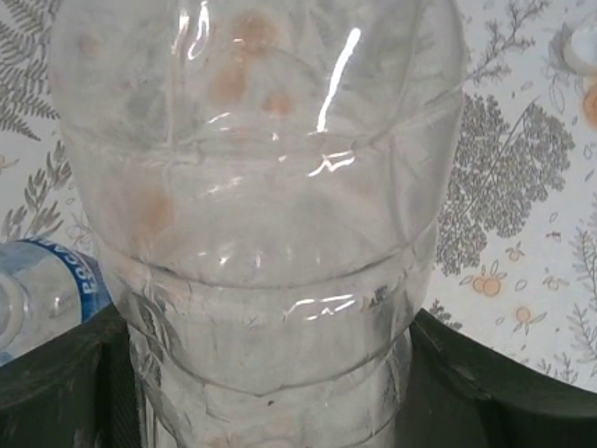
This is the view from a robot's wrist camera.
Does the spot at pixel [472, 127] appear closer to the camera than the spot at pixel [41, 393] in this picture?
nope
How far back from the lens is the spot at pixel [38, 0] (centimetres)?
about 37.2 centimeters
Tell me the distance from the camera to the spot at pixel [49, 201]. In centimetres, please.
about 34.4 centimeters
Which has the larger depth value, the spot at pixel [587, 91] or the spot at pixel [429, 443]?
the spot at pixel [587, 91]
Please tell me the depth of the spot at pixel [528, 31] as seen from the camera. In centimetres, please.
about 37.3 centimeters
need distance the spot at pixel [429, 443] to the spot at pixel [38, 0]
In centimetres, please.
about 39.9 centimeters
